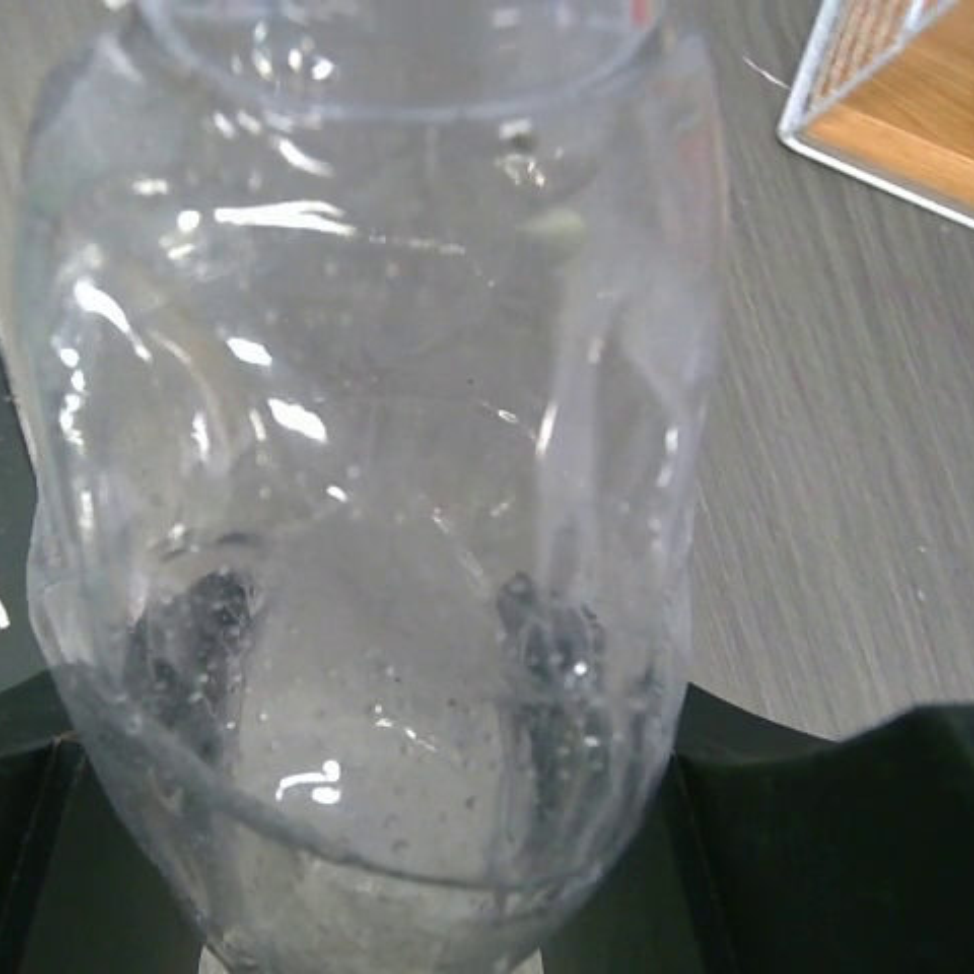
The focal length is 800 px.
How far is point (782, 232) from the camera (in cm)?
36.9
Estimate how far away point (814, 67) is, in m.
0.365
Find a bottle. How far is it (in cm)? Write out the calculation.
Location: (238, 191)
Edges: (39, 486), (692, 486)
Apparent size = 692 - 39 = 653 px
Real size ≈ 29.1 cm
Depth = focal length * real size / apparent size = 800 * 29.1 / 653 = 35.7 cm
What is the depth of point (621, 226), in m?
0.374
